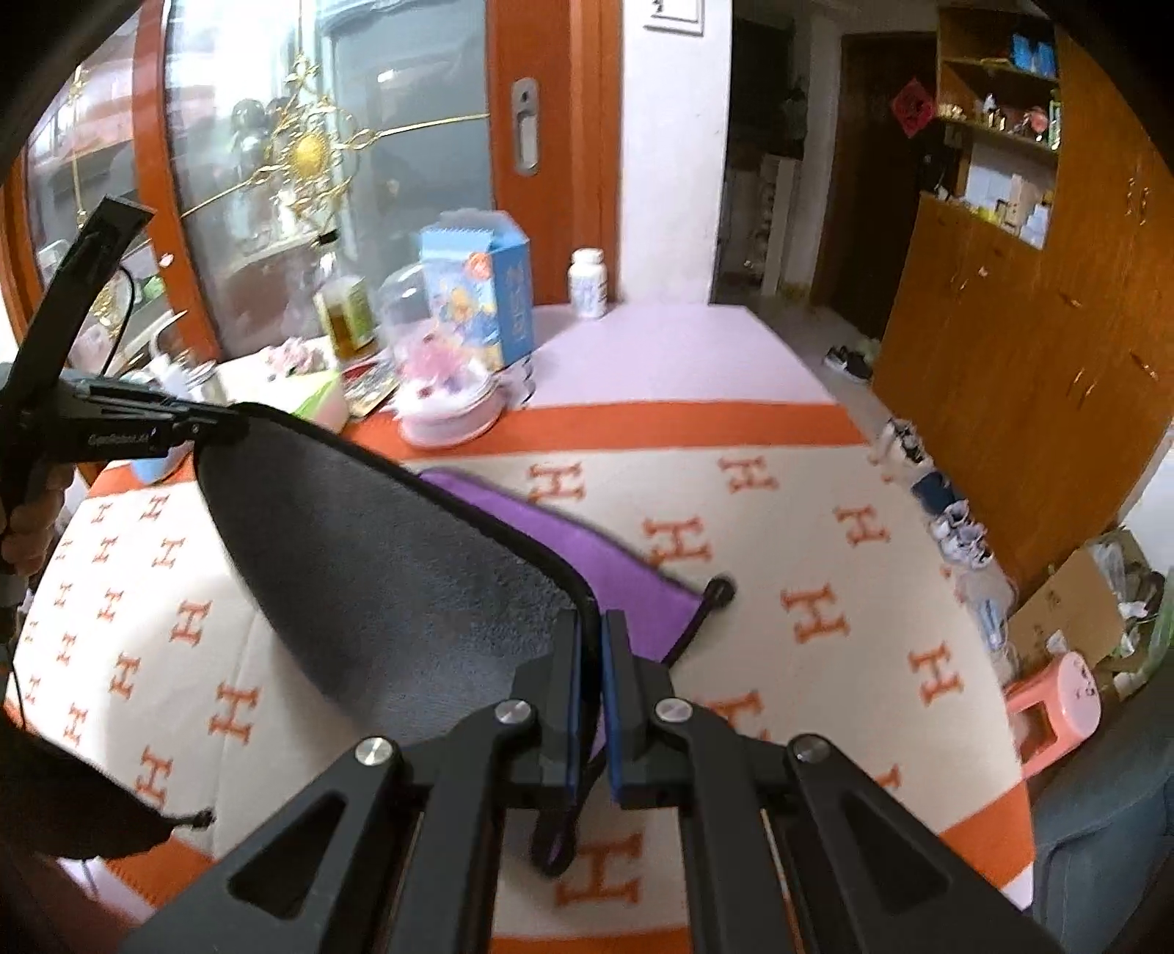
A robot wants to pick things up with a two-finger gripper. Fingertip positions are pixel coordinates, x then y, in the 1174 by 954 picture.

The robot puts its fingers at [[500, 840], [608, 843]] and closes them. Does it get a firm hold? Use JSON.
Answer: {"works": true}

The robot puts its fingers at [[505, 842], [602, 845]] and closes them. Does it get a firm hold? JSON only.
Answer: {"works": true}

